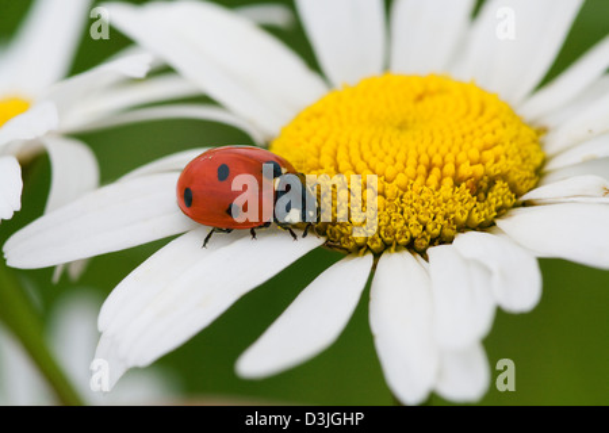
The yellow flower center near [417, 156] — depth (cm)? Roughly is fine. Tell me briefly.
Somewhere near 7 cm.
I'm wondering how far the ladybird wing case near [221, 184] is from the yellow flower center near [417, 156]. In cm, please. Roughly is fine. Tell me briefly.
Somewhere around 1 cm.
